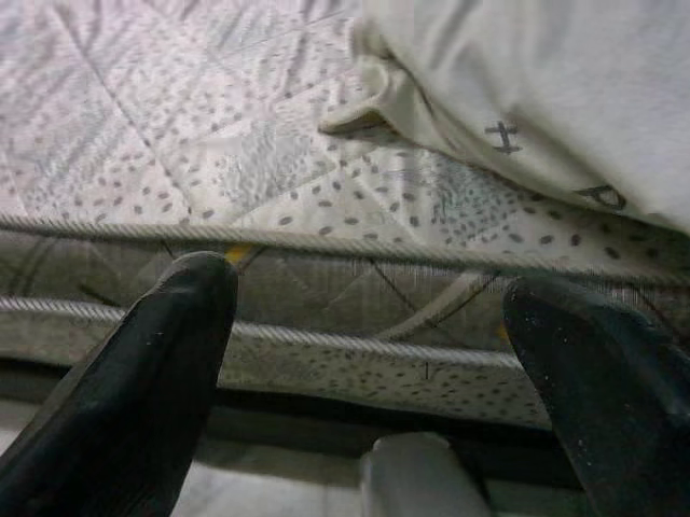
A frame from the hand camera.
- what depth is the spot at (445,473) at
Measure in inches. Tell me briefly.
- 10.6 inches or so.
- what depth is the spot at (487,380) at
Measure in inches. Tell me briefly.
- 12.2 inches or so.
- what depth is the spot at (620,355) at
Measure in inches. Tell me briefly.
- 2.5 inches or so.
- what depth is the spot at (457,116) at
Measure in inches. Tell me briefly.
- 10.1 inches or so.
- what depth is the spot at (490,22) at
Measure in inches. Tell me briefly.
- 8.8 inches or so.
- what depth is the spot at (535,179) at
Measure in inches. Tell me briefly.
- 9.6 inches or so.
